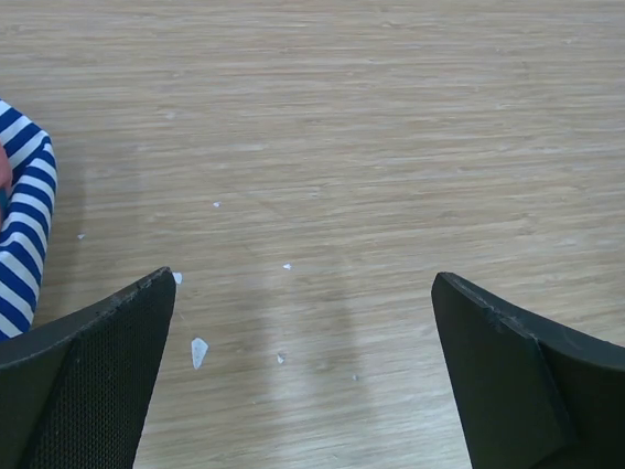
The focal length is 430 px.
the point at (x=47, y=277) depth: 24.7 cm
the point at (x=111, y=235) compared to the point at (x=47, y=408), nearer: the point at (x=47, y=408)
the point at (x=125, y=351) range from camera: 11.0 cm
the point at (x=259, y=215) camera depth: 27.6 cm
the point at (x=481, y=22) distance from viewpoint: 35.6 cm
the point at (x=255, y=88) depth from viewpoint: 30.5 cm
